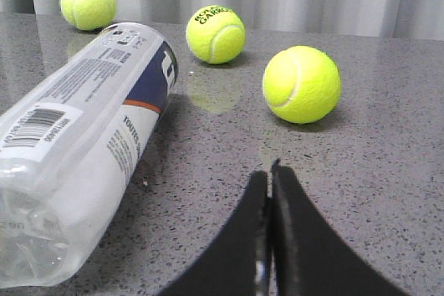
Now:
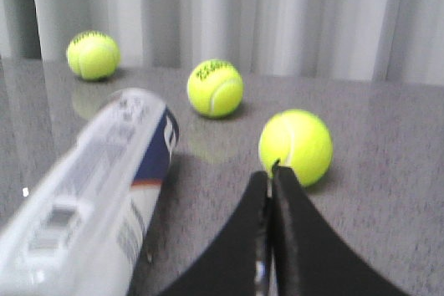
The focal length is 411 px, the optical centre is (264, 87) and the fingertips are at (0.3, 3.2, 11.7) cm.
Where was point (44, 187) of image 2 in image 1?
[29, 96]
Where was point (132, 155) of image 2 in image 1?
[126, 74]
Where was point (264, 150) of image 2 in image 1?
[268, 87]
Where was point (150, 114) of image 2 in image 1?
[147, 42]
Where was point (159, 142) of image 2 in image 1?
[156, 69]
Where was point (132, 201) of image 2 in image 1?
[126, 115]
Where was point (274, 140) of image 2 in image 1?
[279, 73]
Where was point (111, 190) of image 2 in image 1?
[102, 100]
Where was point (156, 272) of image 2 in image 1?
[153, 194]
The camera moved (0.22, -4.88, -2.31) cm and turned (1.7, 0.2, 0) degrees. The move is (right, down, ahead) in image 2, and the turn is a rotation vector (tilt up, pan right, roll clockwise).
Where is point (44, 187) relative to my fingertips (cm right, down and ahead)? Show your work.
Match in image 1: (29, 96)
Lens distortion: small
Without the rotation = (29, 96) rotated by (-1.7, -0.2, 0) degrees = (27, 108)
Parallax in y = 108 − 187 = -79 px
Pixels from centre = 108 − 87 = 21 px
Depth = (focal length × move down − pixels from centre × move ahead) / parallax = (411 × (-4.88) − 21 × (-2.31)) / (-79) = (-2005.68 − (-48.51)) / (-79) = -1957.17 / (-79) = 24.8 cm
Right of the camera ≈ -13.1 cm
Down from the camera ≈ 6.0 cm
From the fingertips = (right, down, depth) − fingertips = (-13.1, 6.0, 24.8) − (0.3, 3.2, 11.7) = (-13.4, 2.8, 13.1) cm
Is that point where the fingertips would close? no
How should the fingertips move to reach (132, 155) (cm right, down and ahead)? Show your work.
Match in image 1: (126, 74)
Lens distortion: small
Without the rotation = (126, 74) rotated by (-1.7, -0.2, 0) degrees = (124, 86)
Parallax in y = 86 − 155 = -69 px
Pixels from centre = 86 − 87 = -1 px
Depth = (focal length × move down − pixels from centre × move ahead) / parallax = (411 × (-4.88) − (-1) × (-2.31)) / (-69) = (-2005.68 − 2.31) / (-69) = -2007.99 / (-69) = 29.1 cm
Right of the camera = (x − centre x) × depth / focal length = (132 − 264) × 29.1 / 411 = -9.3 cm
Down from the camera = (y − centre y) × depth / focal length = (155 − 87) × 29.1 / 411 = 4.8 cm
From the fingertips = (right, down, depth) − fingertips = (-9.3, 4.8, 29.1) − (0.3, 3.2, 11.7) = (-9.6, 1.6, 17.4) cm
Is that point where the fingertips would close? no
